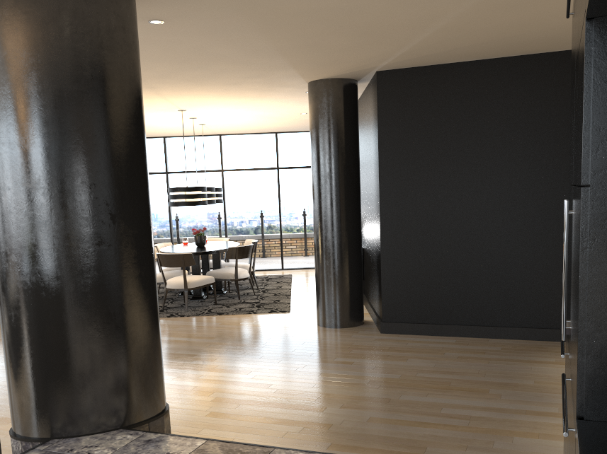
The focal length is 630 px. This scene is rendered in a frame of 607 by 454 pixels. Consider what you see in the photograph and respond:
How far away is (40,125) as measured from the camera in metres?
3.36

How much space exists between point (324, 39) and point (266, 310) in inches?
158

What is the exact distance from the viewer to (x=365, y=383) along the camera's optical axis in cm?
492

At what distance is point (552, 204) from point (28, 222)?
464 cm

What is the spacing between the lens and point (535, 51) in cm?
587

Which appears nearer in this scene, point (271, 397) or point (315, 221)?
point (271, 397)

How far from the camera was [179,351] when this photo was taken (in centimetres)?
622

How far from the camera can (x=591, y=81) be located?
1266 millimetres

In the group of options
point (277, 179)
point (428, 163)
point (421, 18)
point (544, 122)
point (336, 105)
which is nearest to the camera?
point (421, 18)

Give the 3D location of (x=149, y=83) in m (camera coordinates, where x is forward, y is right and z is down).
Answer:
(6.77, -1.62, -1.50)

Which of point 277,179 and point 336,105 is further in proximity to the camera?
point 277,179

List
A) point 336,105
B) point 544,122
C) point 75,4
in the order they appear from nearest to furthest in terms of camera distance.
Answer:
1. point 75,4
2. point 544,122
3. point 336,105

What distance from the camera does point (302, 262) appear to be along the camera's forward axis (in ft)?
41.5

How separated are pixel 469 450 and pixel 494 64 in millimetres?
3914

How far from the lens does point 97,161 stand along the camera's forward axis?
11.4 ft

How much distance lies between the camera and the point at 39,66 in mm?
3345

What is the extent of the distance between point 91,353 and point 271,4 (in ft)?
8.01

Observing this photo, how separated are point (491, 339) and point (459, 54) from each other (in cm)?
276

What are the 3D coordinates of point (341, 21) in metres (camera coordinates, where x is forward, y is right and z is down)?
(4.62, 0.27, -1.46)

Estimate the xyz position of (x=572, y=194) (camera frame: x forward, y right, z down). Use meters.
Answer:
(1.96, 0.84, -0.10)

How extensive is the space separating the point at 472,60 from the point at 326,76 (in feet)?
4.90

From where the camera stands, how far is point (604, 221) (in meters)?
1.26

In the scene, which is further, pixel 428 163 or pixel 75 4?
pixel 428 163
